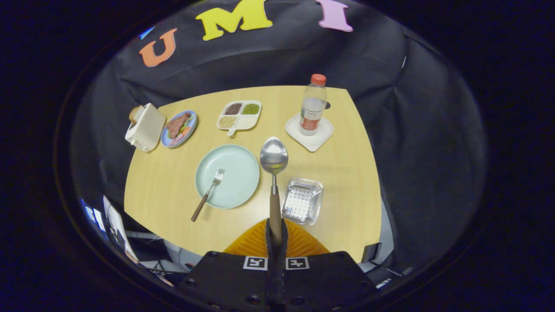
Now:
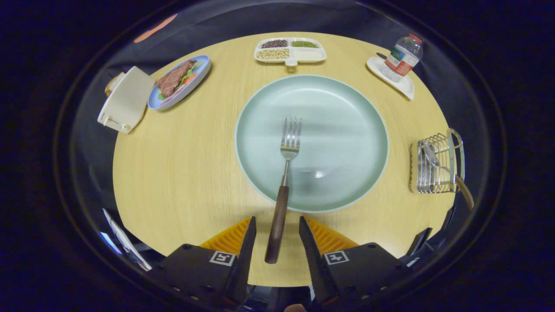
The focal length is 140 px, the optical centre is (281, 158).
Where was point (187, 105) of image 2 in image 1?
[182, 148]
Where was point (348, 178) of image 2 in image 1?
[233, 197]
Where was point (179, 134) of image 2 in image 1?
[177, 164]
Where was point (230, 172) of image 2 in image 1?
[193, 185]
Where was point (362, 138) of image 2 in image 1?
[247, 179]
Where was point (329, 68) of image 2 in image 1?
[255, 132]
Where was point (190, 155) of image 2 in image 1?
[180, 175]
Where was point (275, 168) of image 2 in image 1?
[207, 187]
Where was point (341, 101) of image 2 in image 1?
[245, 158]
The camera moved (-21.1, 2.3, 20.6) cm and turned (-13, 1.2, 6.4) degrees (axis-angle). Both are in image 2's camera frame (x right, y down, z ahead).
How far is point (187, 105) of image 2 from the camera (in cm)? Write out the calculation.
In image 1: (182, 148)
Lens distortion: too large to triangulate
Estimated depth ≈ 20.9 cm
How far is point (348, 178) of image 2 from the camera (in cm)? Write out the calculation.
In image 1: (233, 197)
Lens distortion: too large to triangulate
Estimated depth ≈ 16.0 cm
